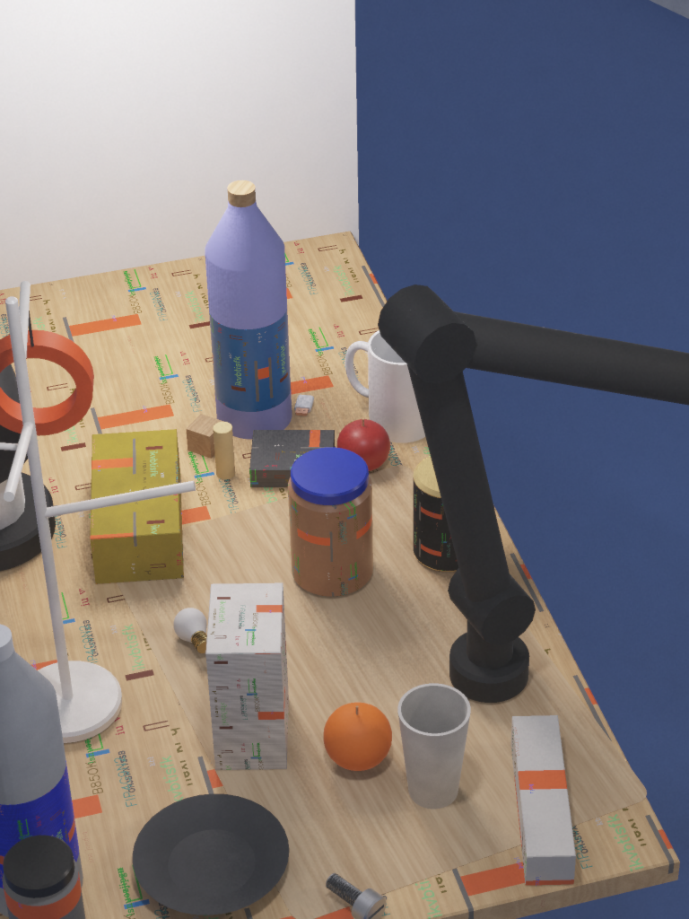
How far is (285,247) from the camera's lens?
108.39 inches

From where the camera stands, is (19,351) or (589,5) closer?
(19,351)

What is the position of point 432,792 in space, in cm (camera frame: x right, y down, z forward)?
(8.3, 31.2, 198.2)

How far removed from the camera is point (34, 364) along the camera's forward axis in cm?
256.3

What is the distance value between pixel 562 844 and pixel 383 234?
2712 millimetres

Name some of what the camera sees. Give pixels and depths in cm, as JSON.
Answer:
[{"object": "bottle", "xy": [248, 317], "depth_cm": 233.4}, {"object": "bulb", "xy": [192, 627], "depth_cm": 215.8}]

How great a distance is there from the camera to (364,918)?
1876 millimetres

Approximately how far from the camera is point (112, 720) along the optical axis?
2089 millimetres

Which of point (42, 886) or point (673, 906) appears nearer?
point (42, 886)

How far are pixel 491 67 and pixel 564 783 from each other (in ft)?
10.898

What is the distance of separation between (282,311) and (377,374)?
12.9cm

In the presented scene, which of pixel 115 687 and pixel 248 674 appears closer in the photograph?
pixel 248 674

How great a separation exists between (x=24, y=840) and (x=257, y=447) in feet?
2.328

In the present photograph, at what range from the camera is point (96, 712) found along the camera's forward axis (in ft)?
6.849

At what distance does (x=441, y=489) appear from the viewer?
194.1 cm

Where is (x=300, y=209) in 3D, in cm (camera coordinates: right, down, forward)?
(-5.6, -32.3, 273.9)

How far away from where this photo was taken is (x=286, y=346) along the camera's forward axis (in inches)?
94.36

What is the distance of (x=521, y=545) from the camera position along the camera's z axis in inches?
146.06
